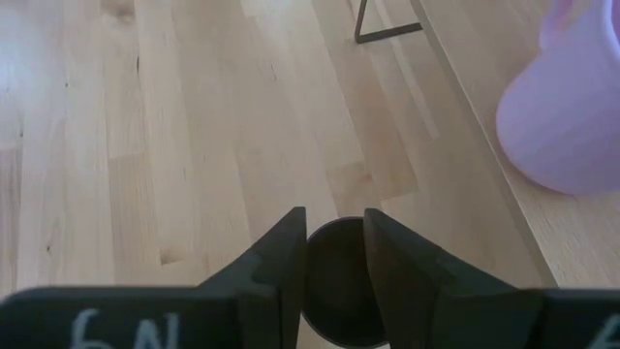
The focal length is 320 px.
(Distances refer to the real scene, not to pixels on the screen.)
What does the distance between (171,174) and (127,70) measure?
0.156 metres

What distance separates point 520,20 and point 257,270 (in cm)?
25.6

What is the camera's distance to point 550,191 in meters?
0.181

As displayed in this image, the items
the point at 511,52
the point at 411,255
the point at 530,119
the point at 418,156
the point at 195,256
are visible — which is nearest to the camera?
the point at 411,255

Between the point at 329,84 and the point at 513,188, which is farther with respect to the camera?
the point at 329,84

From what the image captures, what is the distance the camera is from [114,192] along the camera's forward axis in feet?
1.101

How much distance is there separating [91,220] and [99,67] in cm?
19.6

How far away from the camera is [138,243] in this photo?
0.318 m

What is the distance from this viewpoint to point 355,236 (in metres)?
0.192

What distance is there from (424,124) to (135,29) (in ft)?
1.273

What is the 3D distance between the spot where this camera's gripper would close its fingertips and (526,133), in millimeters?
131

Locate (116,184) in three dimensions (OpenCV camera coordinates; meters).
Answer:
(-0.212, 0.010, 0.339)

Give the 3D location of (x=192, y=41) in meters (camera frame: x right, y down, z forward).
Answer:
(-0.152, -0.173, 0.400)

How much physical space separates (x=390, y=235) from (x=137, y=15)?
476 millimetres

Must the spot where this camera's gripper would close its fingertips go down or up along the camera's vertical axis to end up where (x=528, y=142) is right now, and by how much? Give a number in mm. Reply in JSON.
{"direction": "up", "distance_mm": 37}

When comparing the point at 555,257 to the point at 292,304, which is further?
the point at 555,257

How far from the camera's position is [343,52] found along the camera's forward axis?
0.393 meters

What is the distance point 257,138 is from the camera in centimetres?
35.6

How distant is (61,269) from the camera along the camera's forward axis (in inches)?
12.22

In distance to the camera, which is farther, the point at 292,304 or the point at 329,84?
the point at 329,84

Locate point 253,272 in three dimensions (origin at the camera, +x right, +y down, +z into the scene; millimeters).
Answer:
(-11, 19, 62)

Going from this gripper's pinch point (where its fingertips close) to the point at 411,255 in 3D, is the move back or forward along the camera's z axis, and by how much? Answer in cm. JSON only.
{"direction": "back", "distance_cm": 3.9}

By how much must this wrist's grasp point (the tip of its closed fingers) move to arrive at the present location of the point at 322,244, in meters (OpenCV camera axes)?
(-0.004, 0.024, 0.082)

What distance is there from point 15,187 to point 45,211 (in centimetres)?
4.8

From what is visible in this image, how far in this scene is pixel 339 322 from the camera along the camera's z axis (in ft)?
0.582

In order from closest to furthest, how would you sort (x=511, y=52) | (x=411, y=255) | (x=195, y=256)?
(x=411, y=255) < (x=511, y=52) < (x=195, y=256)

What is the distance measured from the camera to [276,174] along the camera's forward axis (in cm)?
34.1
